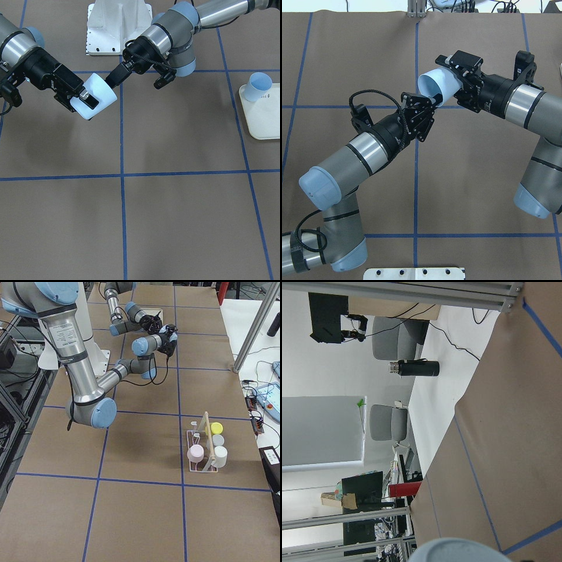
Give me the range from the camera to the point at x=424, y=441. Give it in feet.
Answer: 5 feet
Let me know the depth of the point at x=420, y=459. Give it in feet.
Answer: 5 feet
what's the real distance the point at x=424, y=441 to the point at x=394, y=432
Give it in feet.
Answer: 5 feet
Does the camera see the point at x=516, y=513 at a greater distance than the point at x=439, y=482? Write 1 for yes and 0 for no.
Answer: 0
